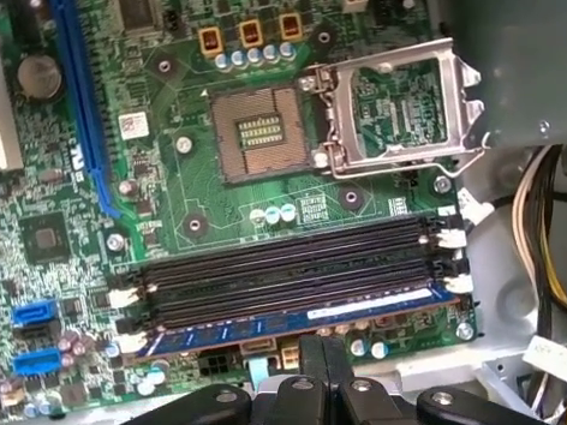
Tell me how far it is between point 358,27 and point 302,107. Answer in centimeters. 4.5 cm
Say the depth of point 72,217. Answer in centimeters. 22.7 cm
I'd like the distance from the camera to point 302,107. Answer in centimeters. 22.0 cm
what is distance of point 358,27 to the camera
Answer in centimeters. 21.7 cm
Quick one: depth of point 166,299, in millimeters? 225 mm
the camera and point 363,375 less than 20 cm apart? no
